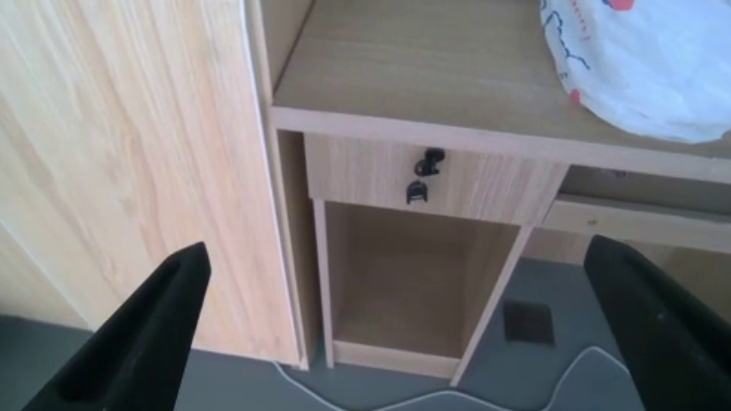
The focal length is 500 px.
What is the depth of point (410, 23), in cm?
62.1
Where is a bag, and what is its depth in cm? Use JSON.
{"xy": [669, 64], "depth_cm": 44.6}
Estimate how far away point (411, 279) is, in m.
1.12
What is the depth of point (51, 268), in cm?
88.3
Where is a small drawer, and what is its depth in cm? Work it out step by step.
Pixel: (487, 186)
Endpoints: (308, 167), (554, 194)
Span in the image = sqrt((554 - 308)^2 + (194 - 167)^2) = 247 px
True span: about 29.2 cm
Distance from the camera = focal length * true span / span in the image = 500 * 29.2 / 247 = 59.1 cm
